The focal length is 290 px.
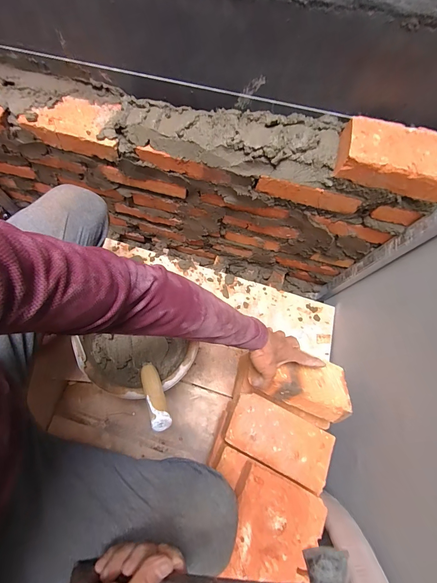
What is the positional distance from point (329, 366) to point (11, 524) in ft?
1.84

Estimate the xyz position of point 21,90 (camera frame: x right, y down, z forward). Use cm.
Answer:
(-37.1, -37.9, 47.3)

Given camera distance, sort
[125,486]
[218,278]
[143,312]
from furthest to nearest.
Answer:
[218,278], [125,486], [143,312]

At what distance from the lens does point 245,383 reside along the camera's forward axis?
0.63m

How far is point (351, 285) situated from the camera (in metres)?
0.78

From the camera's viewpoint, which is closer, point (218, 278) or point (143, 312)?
point (143, 312)

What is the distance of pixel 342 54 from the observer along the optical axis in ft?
1.35

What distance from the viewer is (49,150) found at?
530 millimetres

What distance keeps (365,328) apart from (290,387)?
0.935ft

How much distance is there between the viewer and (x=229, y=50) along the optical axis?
42.4 centimetres

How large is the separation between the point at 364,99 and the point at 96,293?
0.51 metres

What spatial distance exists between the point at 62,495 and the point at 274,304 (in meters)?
0.60

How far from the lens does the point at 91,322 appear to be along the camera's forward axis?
0.911ft

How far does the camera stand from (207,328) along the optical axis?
0.42 meters

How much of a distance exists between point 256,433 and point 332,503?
0.579ft

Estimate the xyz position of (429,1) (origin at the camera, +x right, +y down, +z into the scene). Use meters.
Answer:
(0.253, -0.355, 0.351)

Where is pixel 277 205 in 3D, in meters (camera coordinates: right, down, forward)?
(0.112, -0.177, 0.576)

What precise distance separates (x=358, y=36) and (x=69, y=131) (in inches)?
18.60

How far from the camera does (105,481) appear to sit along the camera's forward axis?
39.4 centimetres

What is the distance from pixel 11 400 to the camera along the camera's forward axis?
1.042ft

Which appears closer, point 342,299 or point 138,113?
point 138,113

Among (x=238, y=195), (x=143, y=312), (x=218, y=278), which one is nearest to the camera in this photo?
(x=143, y=312)

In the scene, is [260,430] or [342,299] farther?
[342,299]
